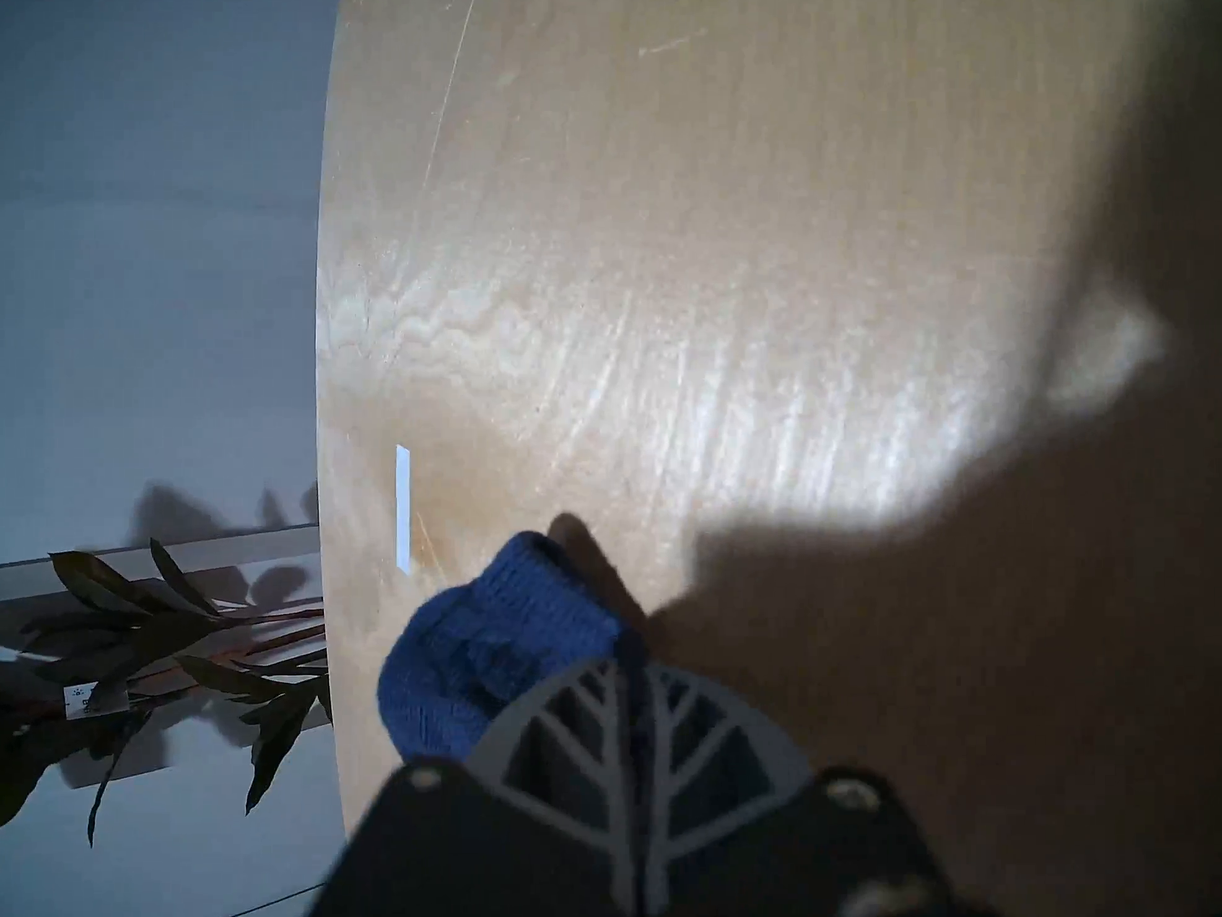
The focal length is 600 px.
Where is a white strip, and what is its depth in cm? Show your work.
Location: (404, 456)
Edge pixels: (402, 446), (403, 573)
Size in pixels = √((403 - 402)² + (573 - 446)²) = 127 px
Actual size ≈ 4.5 cm
Distance = focal length × actual size / size in pixels = 600 × 4.5 / 127 = 21.3 cm
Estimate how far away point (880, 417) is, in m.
0.08
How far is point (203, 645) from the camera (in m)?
1.23
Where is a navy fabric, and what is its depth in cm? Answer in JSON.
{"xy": [486, 640], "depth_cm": 12.1}
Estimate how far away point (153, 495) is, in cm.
129.7
